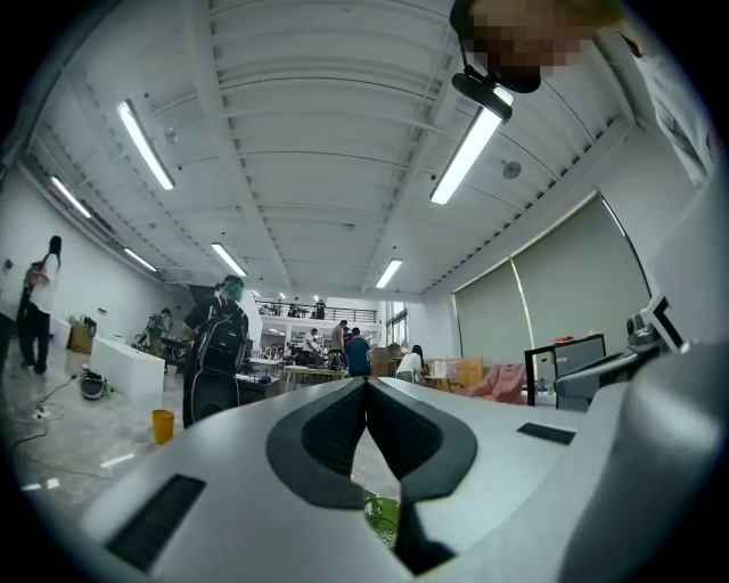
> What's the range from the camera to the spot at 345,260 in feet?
11.3 feet
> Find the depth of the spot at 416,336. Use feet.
16.5 feet
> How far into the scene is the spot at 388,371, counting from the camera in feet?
16.3 feet
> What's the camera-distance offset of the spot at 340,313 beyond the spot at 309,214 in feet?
9.3 feet
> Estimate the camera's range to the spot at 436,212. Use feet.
7.1 feet
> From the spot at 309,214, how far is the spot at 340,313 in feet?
10.9 feet
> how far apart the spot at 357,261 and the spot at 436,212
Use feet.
5.9 feet
